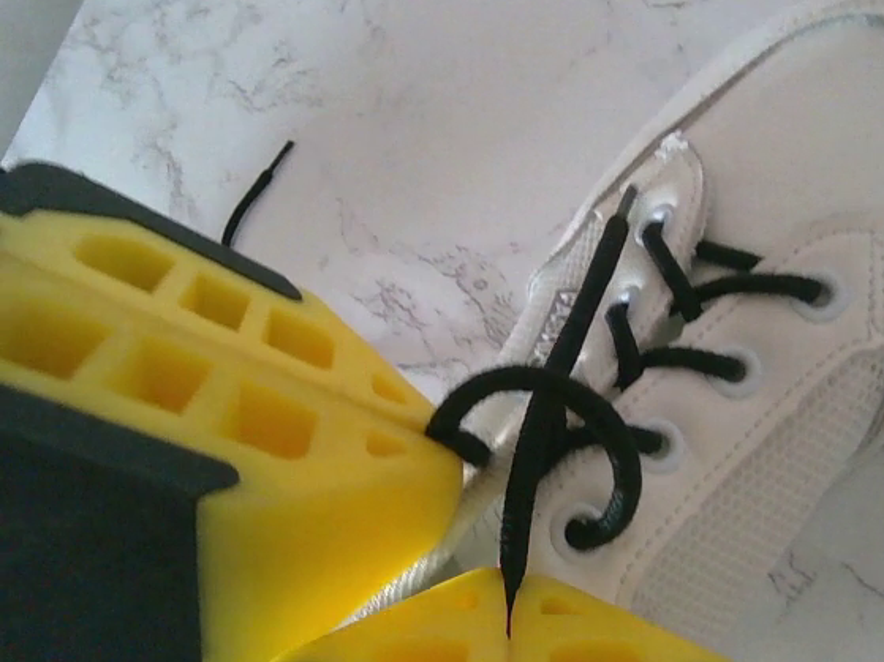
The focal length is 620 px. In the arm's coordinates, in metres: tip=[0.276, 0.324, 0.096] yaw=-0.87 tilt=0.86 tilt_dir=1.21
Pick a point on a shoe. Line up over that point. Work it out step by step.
Shoe: pixel (824, 176)
Going straight down, the gripper lands at: (664, 585)
Error right in the picture: about 0.050 m
Error up in the picture: about 0.075 m
Picture right, in the arm's axes = (cos(yaw), sin(yaw)) = (cos(-0.87), sin(-0.87)) = (0.645, -0.764)
Picture up, in the arm's axes = (-sin(yaw), cos(yaw)) = (0.764, 0.645)
Move = error right * picture right + error up * picture up = 0.050 * (0.645, -0.764) + 0.075 * (0.764, 0.645) = (0.090, 0.010) m
Target = tip + move = (0.276, 0.324) + (0.090, 0.010) = (0.366, 0.334) m
Length of the move = sqrt(0.090^2 + 0.010^2) = 0.091 m
Lined up before moving (within 0.02 m)? 0.091 >= 0.02, so no
